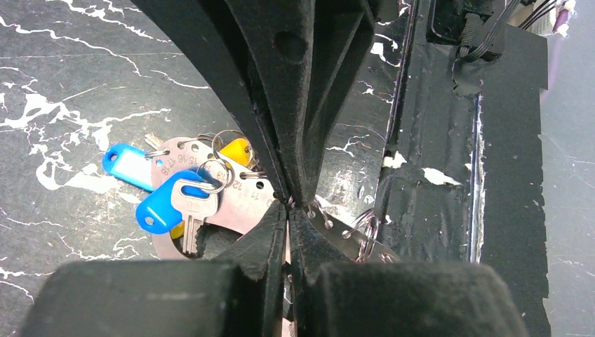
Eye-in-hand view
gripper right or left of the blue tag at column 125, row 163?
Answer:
right
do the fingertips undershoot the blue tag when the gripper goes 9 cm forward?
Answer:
no
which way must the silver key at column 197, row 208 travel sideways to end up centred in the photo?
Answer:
right
